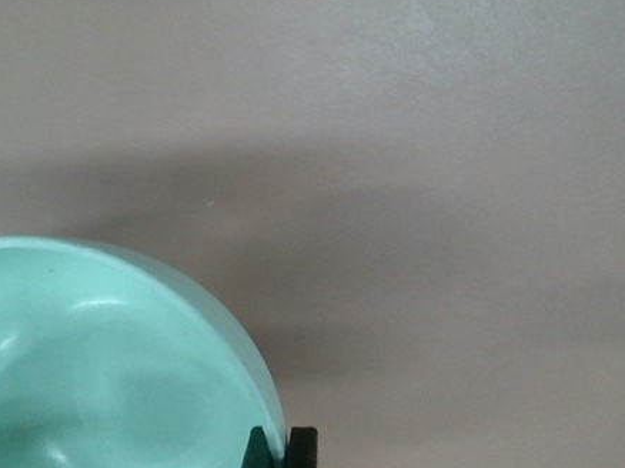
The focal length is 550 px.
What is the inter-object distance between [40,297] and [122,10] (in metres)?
0.127

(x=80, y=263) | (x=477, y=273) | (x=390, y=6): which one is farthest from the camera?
(x=477, y=273)

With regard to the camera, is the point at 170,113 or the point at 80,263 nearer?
the point at 80,263

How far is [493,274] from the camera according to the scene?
0.861 ft

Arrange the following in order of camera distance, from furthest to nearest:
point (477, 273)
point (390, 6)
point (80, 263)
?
point (477, 273), point (390, 6), point (80, 263)

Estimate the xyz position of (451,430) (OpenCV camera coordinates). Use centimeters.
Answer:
(7.2, 10.1, 27.9)

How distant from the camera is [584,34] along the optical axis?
0.775 ft

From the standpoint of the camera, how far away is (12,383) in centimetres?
19.3

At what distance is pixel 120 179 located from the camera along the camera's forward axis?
25.4cm

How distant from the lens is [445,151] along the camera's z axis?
25.0cm

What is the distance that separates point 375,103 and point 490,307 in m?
0.112

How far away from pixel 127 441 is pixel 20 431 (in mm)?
37

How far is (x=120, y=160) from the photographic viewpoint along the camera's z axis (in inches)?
9.94

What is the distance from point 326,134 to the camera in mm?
250

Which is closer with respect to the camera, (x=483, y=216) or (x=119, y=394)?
(x=119, y=394)

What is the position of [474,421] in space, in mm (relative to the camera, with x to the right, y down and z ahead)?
(83, 96, 278)

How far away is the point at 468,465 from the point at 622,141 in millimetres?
176

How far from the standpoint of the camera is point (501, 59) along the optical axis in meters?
0.240

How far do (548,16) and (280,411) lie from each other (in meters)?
0.196

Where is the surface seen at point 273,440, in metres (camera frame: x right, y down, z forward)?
(-0.010, 0.054, 0.144)

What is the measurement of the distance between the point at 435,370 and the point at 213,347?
0.424 ft

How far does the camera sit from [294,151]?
252 mm

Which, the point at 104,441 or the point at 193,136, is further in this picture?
the point at 193,136
